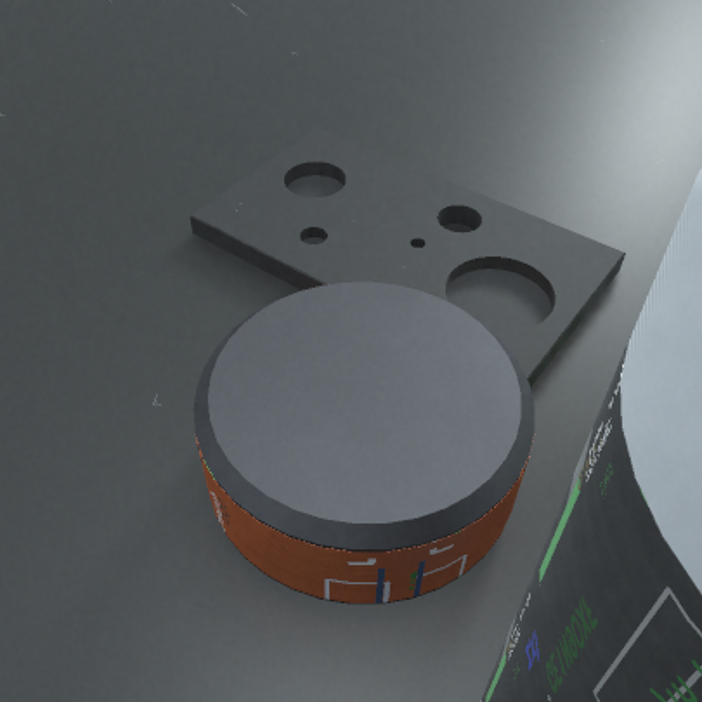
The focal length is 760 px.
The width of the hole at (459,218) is 16 millimeters.
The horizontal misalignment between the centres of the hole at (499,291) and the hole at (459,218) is 40 millimeters.
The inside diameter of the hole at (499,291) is 36 millimeters.
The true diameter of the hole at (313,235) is 10 millimeters.
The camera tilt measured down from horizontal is 47°.
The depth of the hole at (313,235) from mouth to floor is 5 millimeters.
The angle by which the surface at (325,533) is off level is 45°.
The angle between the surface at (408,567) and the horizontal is 90°.
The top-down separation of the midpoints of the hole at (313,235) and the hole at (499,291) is 68 millimeters.
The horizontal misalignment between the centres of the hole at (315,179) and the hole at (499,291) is 89 millimeters.
